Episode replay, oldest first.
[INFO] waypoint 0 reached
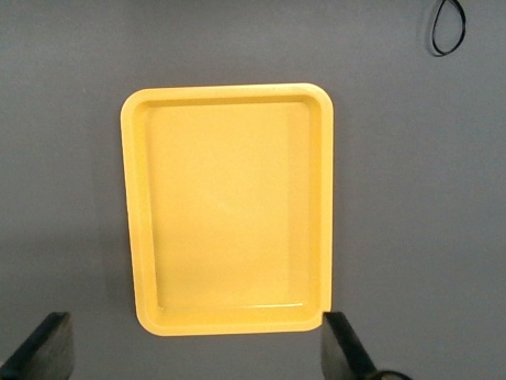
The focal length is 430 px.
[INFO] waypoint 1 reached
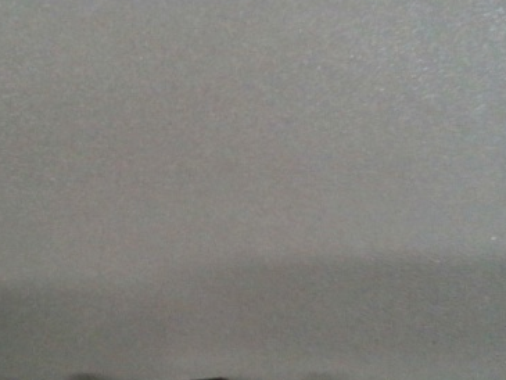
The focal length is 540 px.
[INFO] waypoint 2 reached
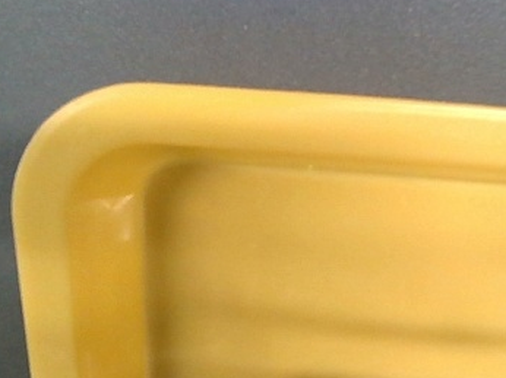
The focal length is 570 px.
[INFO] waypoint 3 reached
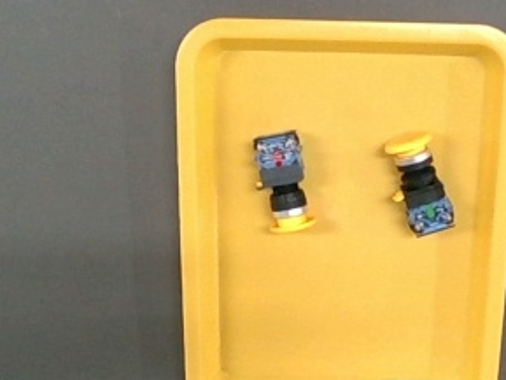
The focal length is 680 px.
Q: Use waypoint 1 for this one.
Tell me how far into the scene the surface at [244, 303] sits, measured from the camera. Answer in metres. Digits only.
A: 0.168
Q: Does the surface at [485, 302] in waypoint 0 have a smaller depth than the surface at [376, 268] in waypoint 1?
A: No.
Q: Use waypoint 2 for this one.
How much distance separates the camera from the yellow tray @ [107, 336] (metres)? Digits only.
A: 0.169
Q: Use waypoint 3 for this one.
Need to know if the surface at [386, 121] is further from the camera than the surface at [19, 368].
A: No.
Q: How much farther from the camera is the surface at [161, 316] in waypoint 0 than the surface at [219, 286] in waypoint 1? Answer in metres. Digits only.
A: 0.423
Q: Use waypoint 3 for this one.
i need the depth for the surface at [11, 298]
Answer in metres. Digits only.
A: 0.618
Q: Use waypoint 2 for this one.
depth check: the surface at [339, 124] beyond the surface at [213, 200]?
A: No.
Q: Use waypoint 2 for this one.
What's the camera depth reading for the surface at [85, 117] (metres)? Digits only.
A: 0.145
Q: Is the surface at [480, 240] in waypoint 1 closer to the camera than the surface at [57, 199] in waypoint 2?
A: No.
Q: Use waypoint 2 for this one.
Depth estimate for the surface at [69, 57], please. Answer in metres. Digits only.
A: 0.174
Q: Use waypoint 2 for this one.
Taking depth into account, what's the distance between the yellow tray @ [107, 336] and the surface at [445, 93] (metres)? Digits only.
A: 0.120
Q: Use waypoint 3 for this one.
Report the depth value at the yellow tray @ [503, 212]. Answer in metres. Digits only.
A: 0.514
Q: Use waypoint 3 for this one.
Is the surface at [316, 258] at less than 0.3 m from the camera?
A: No.
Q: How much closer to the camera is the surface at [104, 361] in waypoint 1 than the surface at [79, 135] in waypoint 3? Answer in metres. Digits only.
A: 0.417
